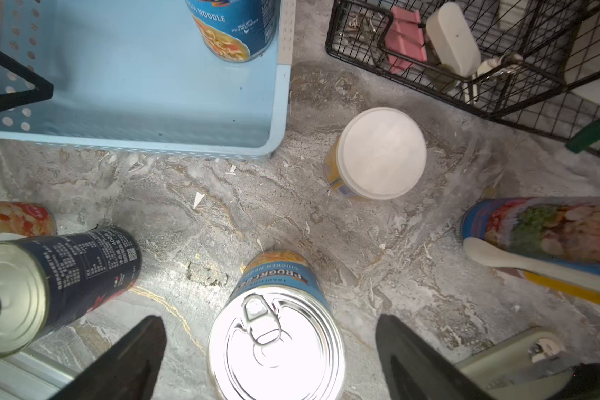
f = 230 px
1. How far are the pincers' tips from the light-blue basket located at (148, 93)? (in inches) No need to be exact.
11
2. Vertically, in the tool's frame, how far is it from the tool tip's line to the blue can located at (233, 15)? (in inches) No need to be exact. Use signs: + is down.
-5
3. If I want the fingers aimed exactly at the blue-labelled can located at (275, 335), how do I shift them without going forward? (in inches) No need to be exact. Positive means right and down.
[0, 2]
4. Give the along-axis distance from the fingertip plane to the blue-labelled can located at (275, 335). (in inches) No need to be exact.
1
5. Is the blue can located at (233, 15) rightward of where the gripper currently is? (yes/no)
no
6. What distance separates the blue can located at (233, 15) from the camera? (in inches) No need to be exact.
8
